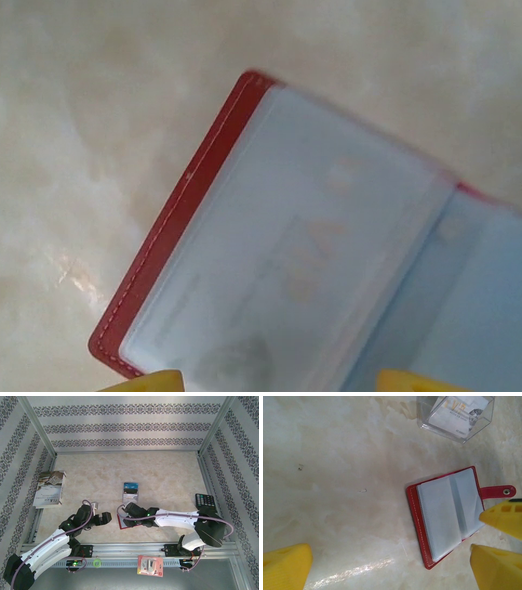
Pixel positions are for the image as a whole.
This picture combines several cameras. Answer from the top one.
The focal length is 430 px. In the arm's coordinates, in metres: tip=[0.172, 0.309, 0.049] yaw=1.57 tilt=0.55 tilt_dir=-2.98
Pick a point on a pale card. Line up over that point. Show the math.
Pale card: at (245, 312)
Spot straight below the gripper: (290, 361)
Offset right in the picture ≈ -0.013 m
Offset up in the picture ≈ 0.014 m
Picture right, in the arm's axes = (cos(yaw), sin(yaw)) = (cos(1.57), sin(1.57)) = (0.001, 1.000)
Picture up, in the arm's axes = (-sin(yaw), cos(yaw)) = (-1.000, 0.001)
Move = offset right × picture right + offset up × picture up = -0.013 × (0.001, 1.000) + 0.014 × (-1.000, 0.001) = (-0.014, -0.013) m
New position = tip + move = (0.172, 0.309) + (-0.014, -0.013) = (0.158, 0.296) m
Distance to move = √((-0.014)² + (-0.013)²) = 0.019 m
Lined up before moving (within 0.02 m)? 0.019 < 0.02, so yes
